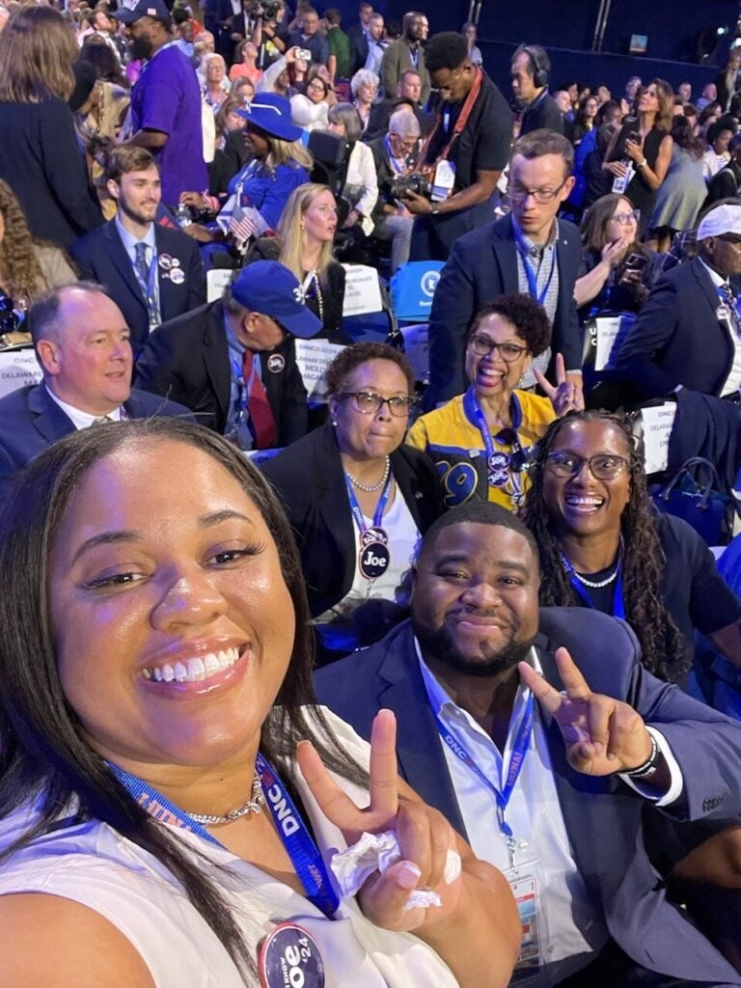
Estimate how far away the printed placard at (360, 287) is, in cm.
487.5
